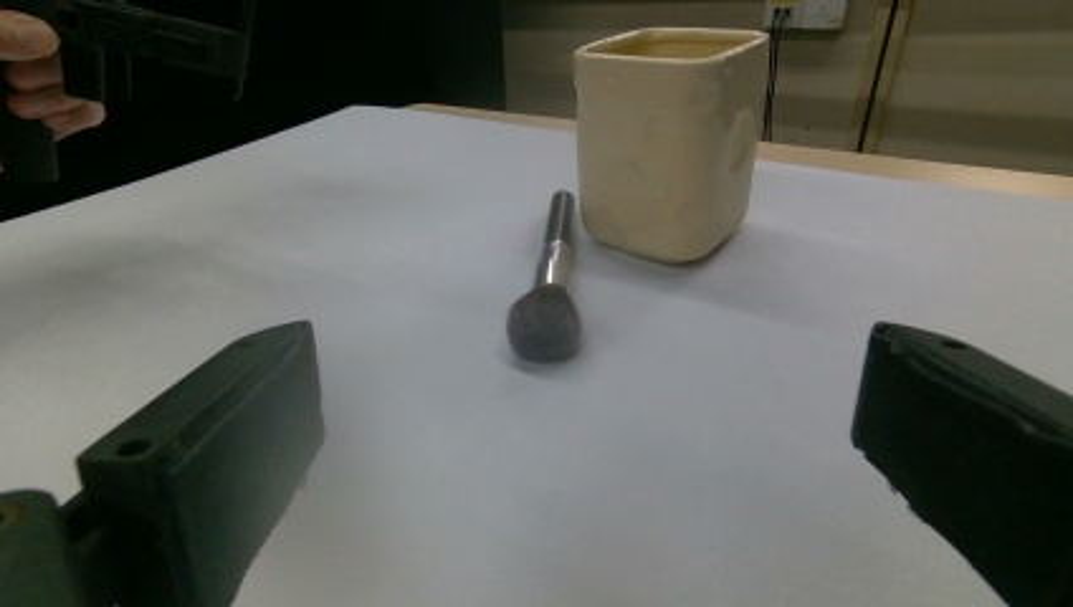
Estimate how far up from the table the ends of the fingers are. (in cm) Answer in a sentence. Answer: The fingertips are 9.3 cm off the table.
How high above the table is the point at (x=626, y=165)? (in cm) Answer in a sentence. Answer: Measured up from the table, the point at (x=626, y=165) is at 5.7 cm.
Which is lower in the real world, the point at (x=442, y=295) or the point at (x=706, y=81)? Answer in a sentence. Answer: Of the point at (x=442, y=295) and the point at (x=706, y=81), the point at (x=442, y=295) is lower.
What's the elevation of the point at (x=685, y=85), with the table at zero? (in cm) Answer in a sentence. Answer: Relative to the table, the height of the point at (x=685, y=85) is 9.8 cm.
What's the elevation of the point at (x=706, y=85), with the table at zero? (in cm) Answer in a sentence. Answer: Measured up from the table, the point at (x=706, y=85) is at 9.8 cm.
